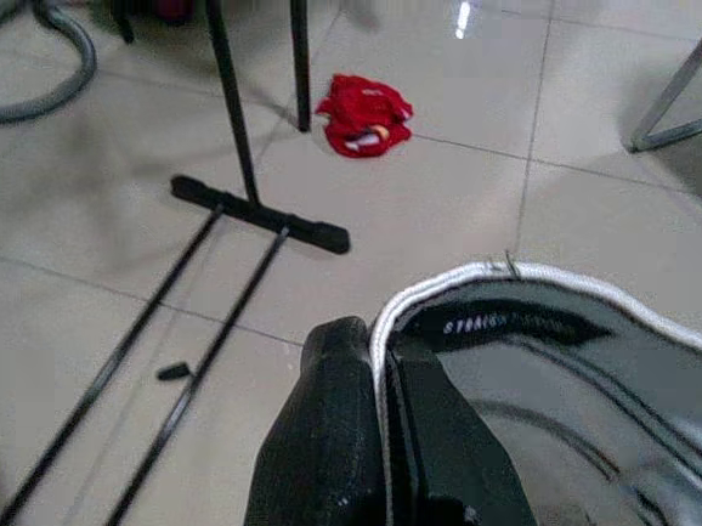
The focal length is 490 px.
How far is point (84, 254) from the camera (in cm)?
97.5
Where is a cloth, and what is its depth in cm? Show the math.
Pixel: (368, 112)
Edge pixels: (319, 106), (411, 133)
Size in the image = sqrt((411 - 319)^2 + (133 - 106)^2) = 96 px
Actual size ≈ 22.2 cm
Distance from the camera = focal length * actual size / size in the image = 490 * 22.2 / 96 = 113.3 cm
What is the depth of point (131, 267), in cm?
95.5
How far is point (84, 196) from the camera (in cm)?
104.7
